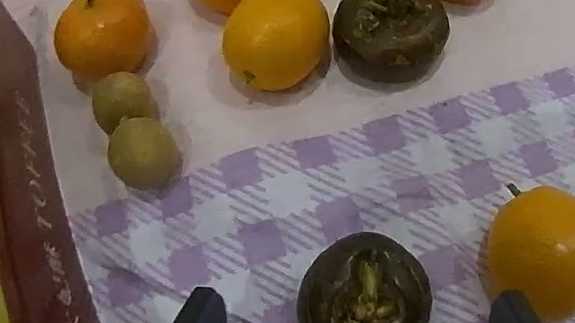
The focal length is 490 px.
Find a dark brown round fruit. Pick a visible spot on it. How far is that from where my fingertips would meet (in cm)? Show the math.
Where the fingertips would meet: pixel (355, 294), depth ≈ 13.1 cm
Dark brown round fruit: pixel (364, 302), depth ≈ 12.4 cm
Forward = object depth - fingertip depth = 12.4 - 13.1 = -0.7 cm
Right of the fingertips ≈ 0.2 cm
Down from the fingertips ≈ 0.0 cm
Straight-line distance = √(forward² + right² + down²) = √((-0.7)² + 0.2² + 0.0²) = 0.7 cm
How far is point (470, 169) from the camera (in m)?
0.161
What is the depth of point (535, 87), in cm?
17.7
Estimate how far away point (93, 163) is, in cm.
16.1
